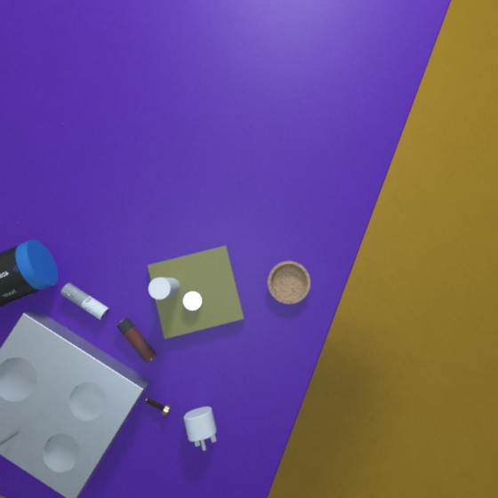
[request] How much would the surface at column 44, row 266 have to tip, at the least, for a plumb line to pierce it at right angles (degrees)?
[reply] roughly 90°
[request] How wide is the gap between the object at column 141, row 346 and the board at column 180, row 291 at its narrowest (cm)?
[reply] roughly 2.1 cm
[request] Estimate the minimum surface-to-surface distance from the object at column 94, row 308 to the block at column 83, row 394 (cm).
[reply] roughly 3.7 cm
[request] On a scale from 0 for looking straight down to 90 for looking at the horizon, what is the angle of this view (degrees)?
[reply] roughly 5°
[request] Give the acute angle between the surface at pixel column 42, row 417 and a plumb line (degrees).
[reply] roughly 90°
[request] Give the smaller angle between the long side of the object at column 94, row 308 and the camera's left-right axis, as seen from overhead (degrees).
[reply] roughly 32°
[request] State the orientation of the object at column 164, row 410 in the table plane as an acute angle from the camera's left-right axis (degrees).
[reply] roughly 27°
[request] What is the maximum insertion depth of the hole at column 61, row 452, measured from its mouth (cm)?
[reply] roughly 1.3 cm
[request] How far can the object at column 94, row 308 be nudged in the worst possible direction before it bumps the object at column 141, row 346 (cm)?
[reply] roughly 2.1 cm
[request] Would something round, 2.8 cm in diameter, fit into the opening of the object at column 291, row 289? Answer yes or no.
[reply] yes
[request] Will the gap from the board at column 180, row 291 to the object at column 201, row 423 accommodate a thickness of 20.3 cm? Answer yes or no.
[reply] no
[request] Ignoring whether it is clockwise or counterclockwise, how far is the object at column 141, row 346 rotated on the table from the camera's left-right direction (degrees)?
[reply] roughly 50°
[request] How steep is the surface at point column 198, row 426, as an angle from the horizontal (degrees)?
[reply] roughly 1°
